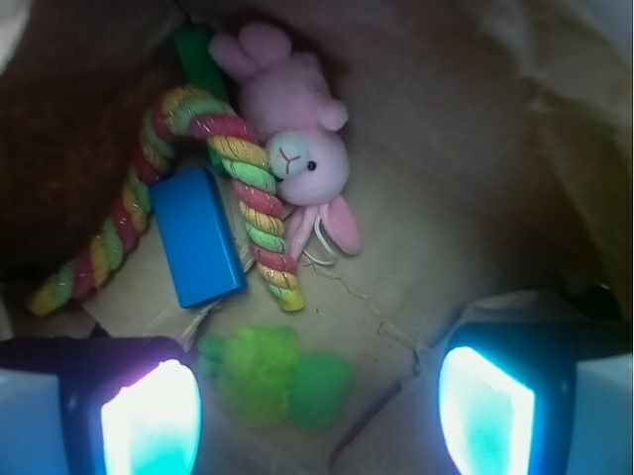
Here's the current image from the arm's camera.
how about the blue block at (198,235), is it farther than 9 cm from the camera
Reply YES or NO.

YES.

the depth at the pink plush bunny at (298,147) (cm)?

It's 13.9 cm away.

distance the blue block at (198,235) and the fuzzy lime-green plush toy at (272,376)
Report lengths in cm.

7.5 cm or so.

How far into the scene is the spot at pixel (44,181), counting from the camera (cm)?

14.7 cm, roughly.

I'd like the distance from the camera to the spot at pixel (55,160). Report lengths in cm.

That's 14.7 cm.

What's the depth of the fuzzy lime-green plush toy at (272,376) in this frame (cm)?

It's roughly 14.9 cm from the lens.

